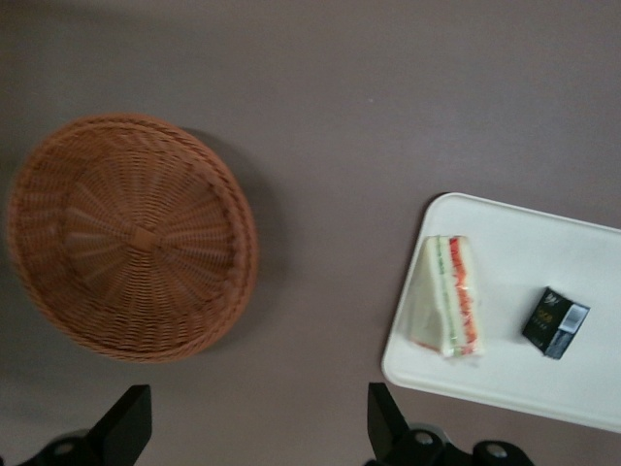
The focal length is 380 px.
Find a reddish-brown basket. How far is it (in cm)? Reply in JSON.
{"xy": [131, 238], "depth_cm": 46.8}
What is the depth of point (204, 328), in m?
0.454
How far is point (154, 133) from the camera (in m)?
0.397
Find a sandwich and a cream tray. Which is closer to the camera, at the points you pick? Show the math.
Sandwich: at (449, 309), depth ≈ 41.9 cm
Cream tray: at (571, 379), depth ≈ 49.7 cm
Compare the depths: 41.9 < 49.7
Answer: sandwich
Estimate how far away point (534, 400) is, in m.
0.506
